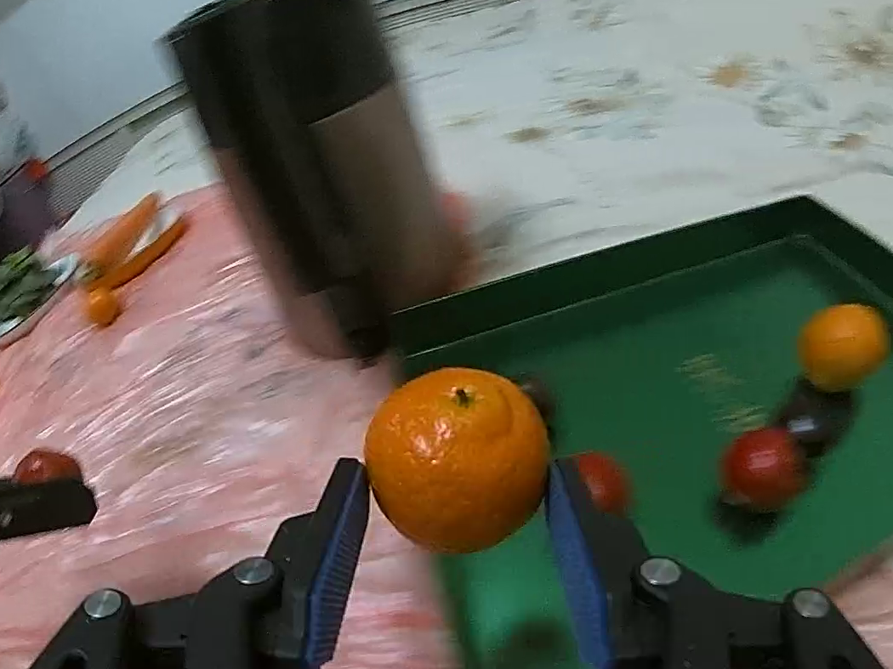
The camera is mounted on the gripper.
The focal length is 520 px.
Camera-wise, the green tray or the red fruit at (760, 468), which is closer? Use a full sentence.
Of the green tray and the red fruit at (760, 468), the one in front from the camera's view is the red fruit.
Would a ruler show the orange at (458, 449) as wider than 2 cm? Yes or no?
Yes
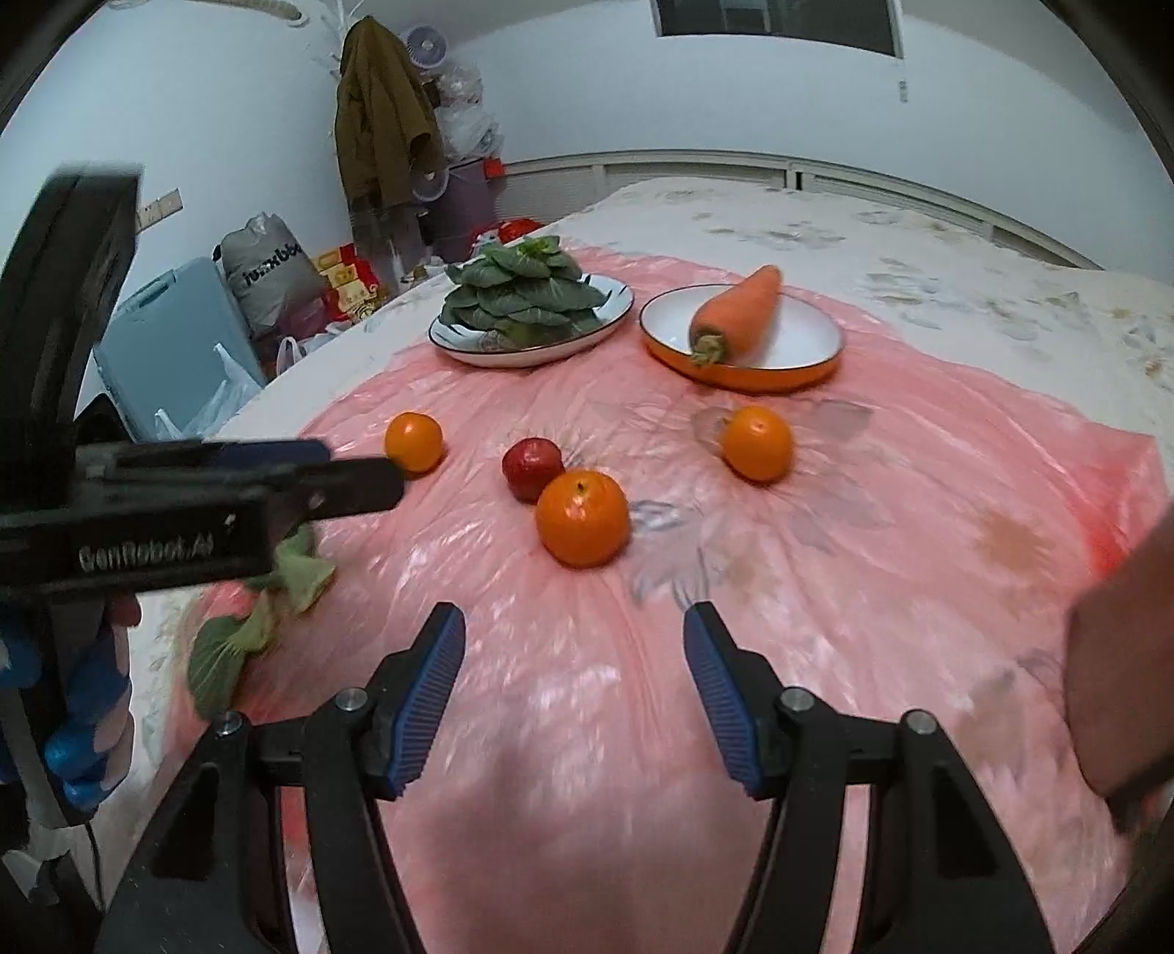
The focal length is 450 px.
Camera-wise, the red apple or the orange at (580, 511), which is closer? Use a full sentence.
Of the red apple and the orange at (580, 511), the one in front from the camera's view is the orange.
